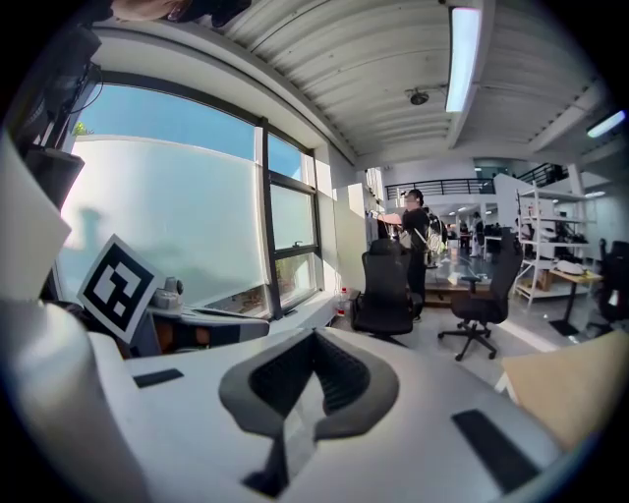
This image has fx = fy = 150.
Input: how far is the surface at column 440, row 224 from the surface at column 301, row 137 in real life
Roughly is fine. Tell me briefly.
Output: Straight line: 2.0 m.
Input: How far away does the surface at column 359, row 220 sit from the point where this was shot? Roughly is fine. Tell me briefly.
Output: Roughly 1.7 m from the viewpoint.
Input: What distance is the surface at column 307, row 302 from the camera at? Roughly is fine. Tell me briefly.
Output: 1.8 m from the camera.
Input: How far is the surface at column 344, row 184 from where the picture was taken? Roughly is fine. Answer in a sentence.
Output: That's 2.2 m.
Input: Farther one, the surface at column 428, row 134 or the surface at column 440, row 224? Answer in a sentence.
Output: That would be the surface at column 428, row 134.
Input: How far into the scene is the surface at column 327, row 136, counting from the camera? Roughly is fine. Tell me briefly.
Output: Close to 1.7 m.
Input: At what distance from the camera does the surface at column 301, row 137 appear? Roughly is fine. Tell me briefly.
Output: Around 1.6 m.
